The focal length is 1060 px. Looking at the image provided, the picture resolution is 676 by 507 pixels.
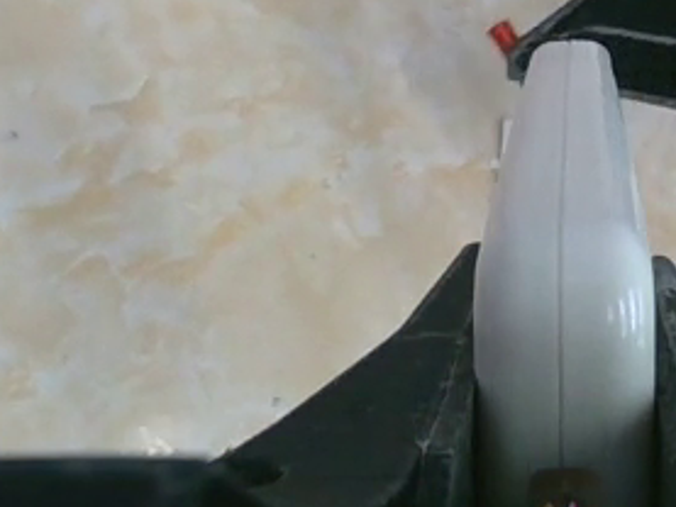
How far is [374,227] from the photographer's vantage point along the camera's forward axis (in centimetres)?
44.0

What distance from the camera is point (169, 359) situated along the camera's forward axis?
15.10 inches

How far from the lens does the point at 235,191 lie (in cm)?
41.2

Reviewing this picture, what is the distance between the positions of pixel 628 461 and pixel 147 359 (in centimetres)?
29.5

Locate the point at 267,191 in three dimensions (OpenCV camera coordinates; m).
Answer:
(-0.025, -0.025, 0.420)

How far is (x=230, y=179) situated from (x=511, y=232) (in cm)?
31.2

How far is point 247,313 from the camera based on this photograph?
402 millimetres

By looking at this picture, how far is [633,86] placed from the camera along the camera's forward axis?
37.6 cm

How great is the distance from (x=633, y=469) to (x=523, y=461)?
0.01m

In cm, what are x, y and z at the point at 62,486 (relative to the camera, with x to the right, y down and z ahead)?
(-0.9, 0.7, 3.8)

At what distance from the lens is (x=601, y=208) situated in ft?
0.35

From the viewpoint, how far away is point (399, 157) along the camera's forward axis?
0.46 meters

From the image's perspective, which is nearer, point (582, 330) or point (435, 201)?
point (582, 330)

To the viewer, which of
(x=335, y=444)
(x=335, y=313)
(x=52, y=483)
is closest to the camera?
(x=52, y=483)

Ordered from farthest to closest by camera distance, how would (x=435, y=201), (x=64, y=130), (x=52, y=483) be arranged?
(x=435, y=201) > (x=64, y=130) > (x=52, y=483)

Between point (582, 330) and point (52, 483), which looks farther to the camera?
point (582, 330)

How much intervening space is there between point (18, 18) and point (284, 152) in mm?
105

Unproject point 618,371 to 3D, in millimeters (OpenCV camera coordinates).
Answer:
(26, 11, 97)

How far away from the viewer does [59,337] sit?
36.7 centimetres

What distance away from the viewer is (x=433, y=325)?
0.12 m

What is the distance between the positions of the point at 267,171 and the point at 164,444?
10.9 centimetres

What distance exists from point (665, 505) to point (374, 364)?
3.0 cm

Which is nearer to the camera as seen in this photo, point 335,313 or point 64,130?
point 64,130
